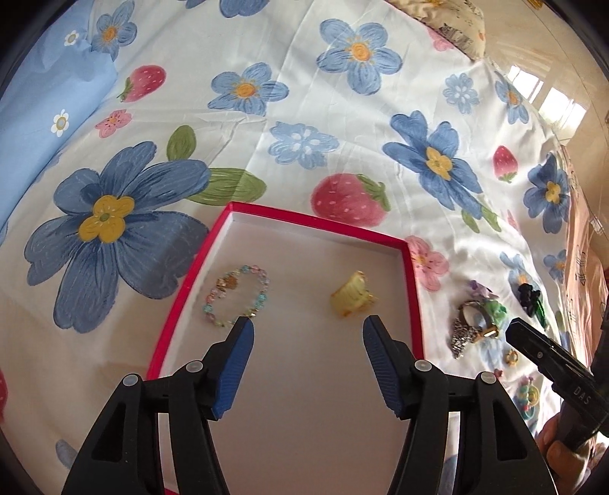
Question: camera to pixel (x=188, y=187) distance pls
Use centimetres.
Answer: 25.6 centimetres

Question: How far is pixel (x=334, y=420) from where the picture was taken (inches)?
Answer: 6.2 inches

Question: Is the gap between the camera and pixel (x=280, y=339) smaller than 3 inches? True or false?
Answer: false

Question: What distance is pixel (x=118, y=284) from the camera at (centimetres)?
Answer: 17.4 centimetres

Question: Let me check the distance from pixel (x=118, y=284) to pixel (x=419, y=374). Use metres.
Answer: 0.248 metres

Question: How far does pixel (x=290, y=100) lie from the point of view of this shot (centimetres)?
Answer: 35.7 centimetres

